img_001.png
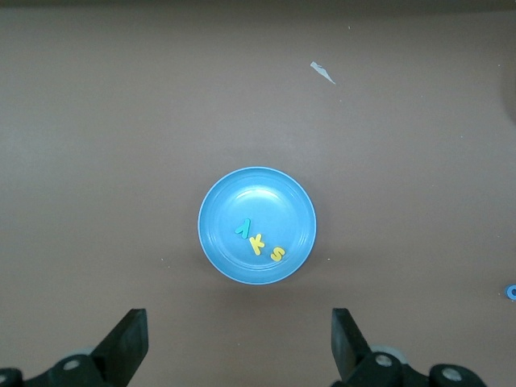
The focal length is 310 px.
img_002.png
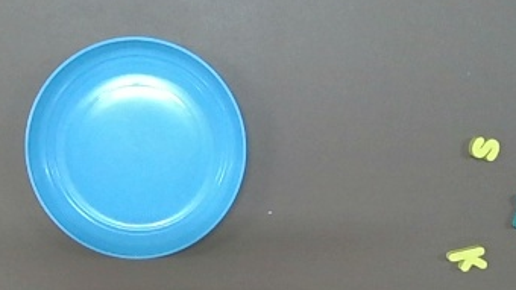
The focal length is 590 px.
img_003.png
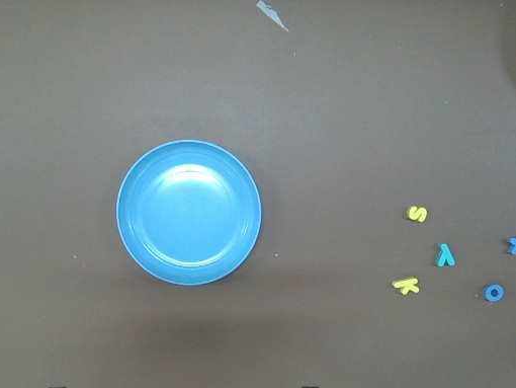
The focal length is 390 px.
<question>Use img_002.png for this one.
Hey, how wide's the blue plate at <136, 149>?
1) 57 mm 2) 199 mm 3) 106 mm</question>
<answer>2)</answer>
